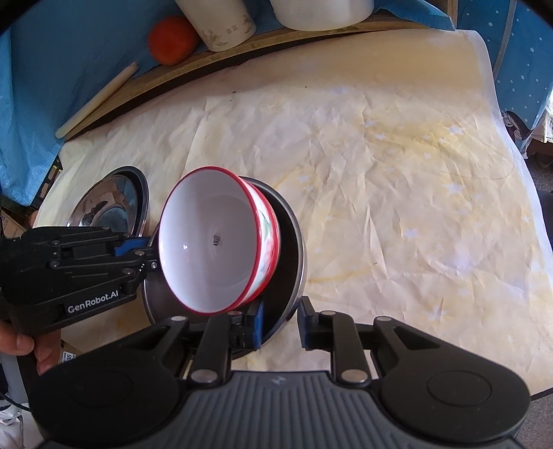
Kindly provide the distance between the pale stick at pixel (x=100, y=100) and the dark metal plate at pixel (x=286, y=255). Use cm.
43.2cm

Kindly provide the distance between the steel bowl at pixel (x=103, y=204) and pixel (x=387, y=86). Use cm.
37.3cm

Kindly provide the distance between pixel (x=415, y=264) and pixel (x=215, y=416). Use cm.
16.4cm

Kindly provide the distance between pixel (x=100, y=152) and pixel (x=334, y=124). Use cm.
40.9cm

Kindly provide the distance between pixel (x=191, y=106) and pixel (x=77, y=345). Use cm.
35.6cm

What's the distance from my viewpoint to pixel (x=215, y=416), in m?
0.042m

